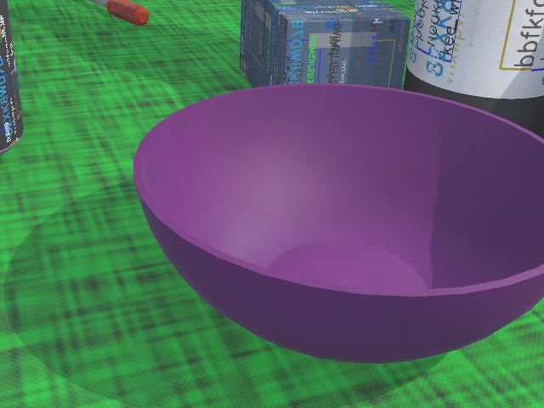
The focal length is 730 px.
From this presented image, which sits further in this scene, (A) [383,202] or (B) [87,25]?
(B) [87,25]

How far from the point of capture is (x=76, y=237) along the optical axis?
329mm

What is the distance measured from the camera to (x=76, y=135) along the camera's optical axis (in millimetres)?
423

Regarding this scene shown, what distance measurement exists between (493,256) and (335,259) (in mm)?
65

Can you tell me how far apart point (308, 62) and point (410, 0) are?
0.367m

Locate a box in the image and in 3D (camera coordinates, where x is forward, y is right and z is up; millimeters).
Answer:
(323,42), at (416, 29, 92)

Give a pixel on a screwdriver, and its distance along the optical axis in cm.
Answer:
[125,10], 61.7 cm

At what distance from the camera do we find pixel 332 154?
347 millimetres

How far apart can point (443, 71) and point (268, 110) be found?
4.65 inches

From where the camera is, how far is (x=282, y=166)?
342mm

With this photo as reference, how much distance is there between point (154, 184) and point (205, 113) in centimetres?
5.3

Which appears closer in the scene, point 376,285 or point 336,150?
point 376,285

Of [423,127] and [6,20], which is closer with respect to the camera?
[423,127]

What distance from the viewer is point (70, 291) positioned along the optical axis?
29.4 cm

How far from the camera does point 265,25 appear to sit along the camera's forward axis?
453mm

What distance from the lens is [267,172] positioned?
33.8 cm

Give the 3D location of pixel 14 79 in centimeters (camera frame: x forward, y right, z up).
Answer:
(39.3, -13.8, 6.7)

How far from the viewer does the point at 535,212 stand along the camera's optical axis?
0.956ft

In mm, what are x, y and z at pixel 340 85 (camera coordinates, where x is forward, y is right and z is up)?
(343, 32, 55)
